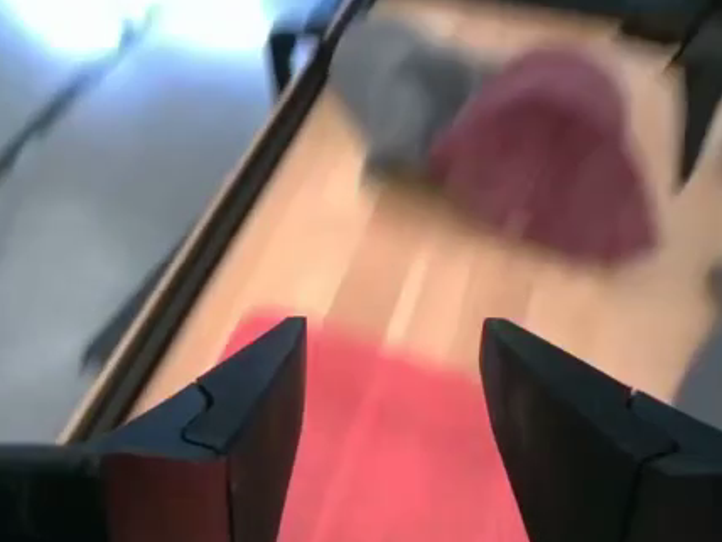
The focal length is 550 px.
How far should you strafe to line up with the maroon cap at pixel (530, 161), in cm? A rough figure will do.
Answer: About 14 cm right.
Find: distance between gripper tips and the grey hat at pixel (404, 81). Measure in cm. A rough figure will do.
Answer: Close to 41 cm.
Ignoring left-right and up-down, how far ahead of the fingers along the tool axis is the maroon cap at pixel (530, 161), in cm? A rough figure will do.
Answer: 33 cm along the approach axis.
